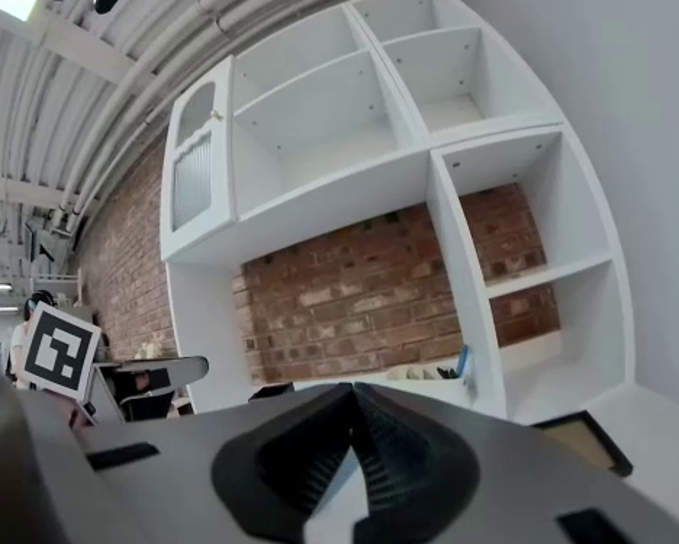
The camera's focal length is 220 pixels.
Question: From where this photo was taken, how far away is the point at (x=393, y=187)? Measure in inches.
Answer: 17.6 inches.

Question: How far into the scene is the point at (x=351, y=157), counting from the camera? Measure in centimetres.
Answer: 62.2 centimetres.

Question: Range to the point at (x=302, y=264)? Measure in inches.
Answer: 28.7 inches.

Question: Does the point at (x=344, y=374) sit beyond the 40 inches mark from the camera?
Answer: No.

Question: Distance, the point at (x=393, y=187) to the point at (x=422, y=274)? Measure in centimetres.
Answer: 27.1 centimetres.

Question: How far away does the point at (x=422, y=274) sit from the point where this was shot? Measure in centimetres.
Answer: 59.8 centimetres.

